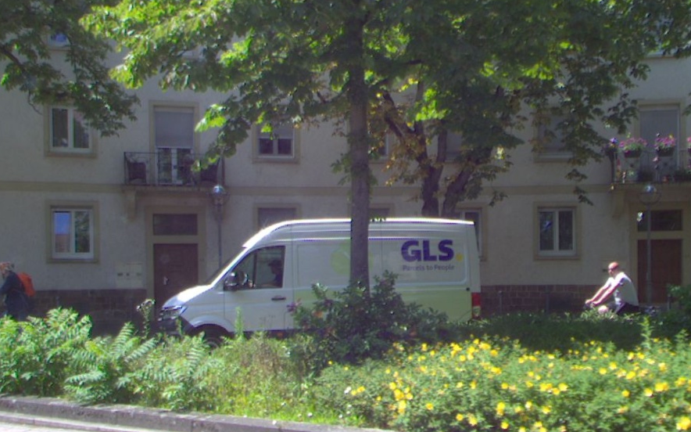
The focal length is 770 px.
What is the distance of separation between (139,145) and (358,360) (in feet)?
57.4

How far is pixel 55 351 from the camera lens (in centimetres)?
856

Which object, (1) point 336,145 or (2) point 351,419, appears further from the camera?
(1) point 336,145

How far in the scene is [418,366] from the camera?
261 inches

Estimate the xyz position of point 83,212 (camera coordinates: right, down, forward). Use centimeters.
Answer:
(-807, -8, 2370)

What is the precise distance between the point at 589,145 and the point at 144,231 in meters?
14.2

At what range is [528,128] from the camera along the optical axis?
2500 centimetres

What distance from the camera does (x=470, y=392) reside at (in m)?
5.66

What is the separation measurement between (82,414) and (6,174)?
55.1 feet

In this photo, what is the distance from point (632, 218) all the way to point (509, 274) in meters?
4.17

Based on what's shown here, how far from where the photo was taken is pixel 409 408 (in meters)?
5.69

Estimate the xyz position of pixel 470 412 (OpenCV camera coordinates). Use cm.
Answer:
(92, 138, 554)

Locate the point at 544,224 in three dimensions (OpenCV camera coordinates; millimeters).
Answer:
(6559, 281, 25355)

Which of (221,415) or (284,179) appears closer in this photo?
(221,415)

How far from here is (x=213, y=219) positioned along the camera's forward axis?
79.2 ft

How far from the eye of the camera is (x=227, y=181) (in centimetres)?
2424

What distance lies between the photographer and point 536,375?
5.70 meters

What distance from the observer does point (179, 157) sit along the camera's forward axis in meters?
24.0

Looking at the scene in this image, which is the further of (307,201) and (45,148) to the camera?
(307,201)

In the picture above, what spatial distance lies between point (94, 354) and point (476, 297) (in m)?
7.49

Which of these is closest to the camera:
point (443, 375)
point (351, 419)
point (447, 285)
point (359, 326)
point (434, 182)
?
point (443, 375)

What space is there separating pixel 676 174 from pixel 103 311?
58.9 ft

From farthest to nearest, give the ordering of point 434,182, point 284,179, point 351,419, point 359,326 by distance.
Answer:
1. point 284,179
2. point 434,182
3. point 359,326
4. point 351,419
